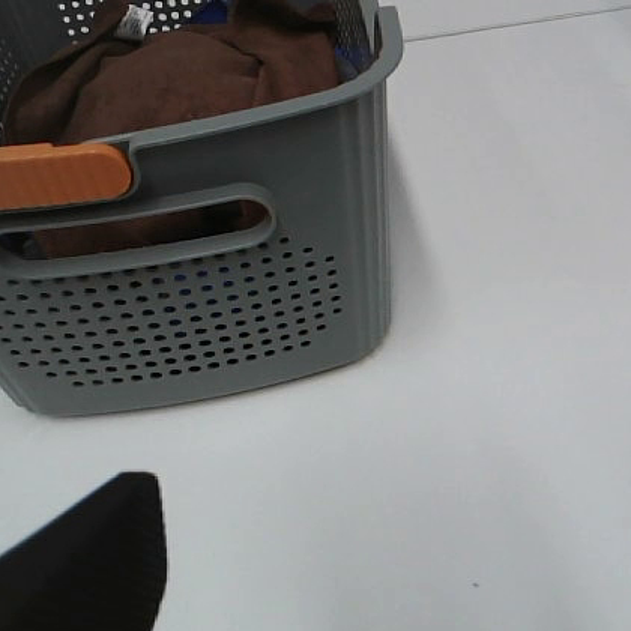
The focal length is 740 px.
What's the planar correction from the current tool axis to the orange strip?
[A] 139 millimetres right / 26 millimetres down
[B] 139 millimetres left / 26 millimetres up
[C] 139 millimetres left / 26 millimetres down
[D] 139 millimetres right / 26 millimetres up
B

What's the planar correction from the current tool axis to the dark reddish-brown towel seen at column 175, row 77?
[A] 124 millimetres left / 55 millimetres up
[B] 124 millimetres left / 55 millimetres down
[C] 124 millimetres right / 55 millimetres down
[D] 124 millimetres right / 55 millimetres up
A

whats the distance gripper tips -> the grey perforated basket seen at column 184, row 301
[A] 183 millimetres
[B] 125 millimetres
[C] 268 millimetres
C

